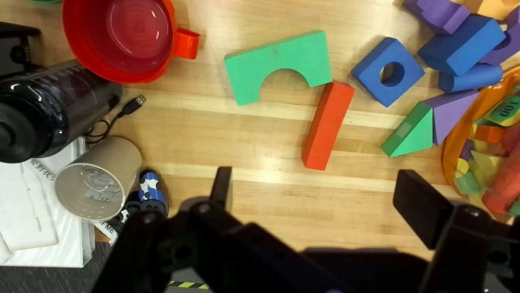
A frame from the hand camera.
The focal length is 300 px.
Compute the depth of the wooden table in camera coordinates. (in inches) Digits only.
20.1
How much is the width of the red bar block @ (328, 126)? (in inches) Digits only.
1.8
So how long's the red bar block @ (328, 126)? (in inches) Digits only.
5.9
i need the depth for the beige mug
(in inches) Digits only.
18.9
